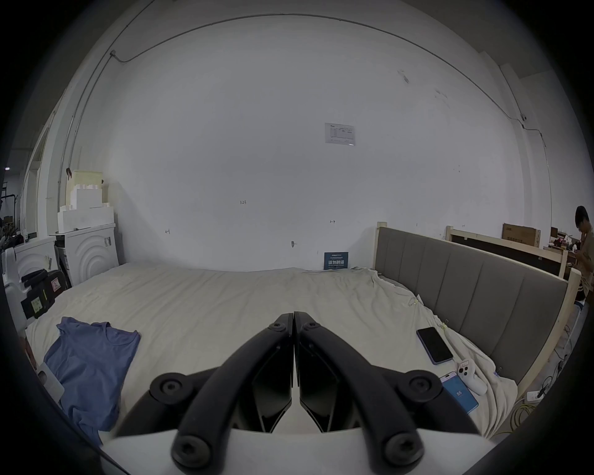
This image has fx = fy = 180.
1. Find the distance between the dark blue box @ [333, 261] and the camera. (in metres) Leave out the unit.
1.239
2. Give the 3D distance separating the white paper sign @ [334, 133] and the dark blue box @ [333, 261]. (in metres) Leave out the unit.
0.920
